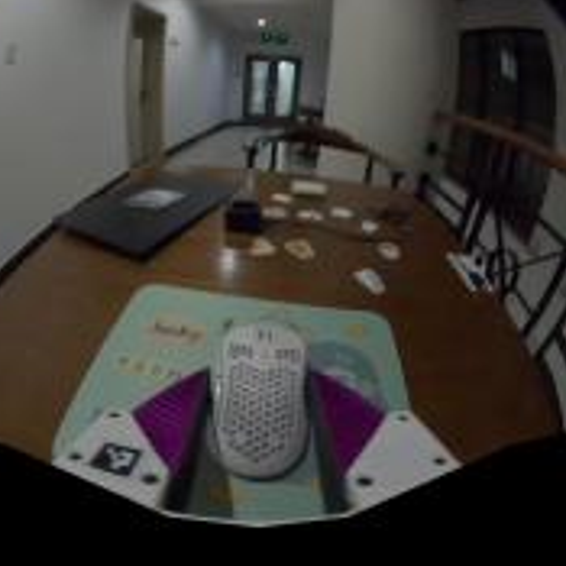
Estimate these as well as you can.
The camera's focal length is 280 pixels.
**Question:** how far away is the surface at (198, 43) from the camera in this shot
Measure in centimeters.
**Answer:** 319.7 centimeters

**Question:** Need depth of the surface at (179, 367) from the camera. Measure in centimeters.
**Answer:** 20.9 centimeters

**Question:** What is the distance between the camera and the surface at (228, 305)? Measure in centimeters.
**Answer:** 27.4 centimeters

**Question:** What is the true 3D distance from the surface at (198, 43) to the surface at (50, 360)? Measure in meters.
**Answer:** 5.111 meters

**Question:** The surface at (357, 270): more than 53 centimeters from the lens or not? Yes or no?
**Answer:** No

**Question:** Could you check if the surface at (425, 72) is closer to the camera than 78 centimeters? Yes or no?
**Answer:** No

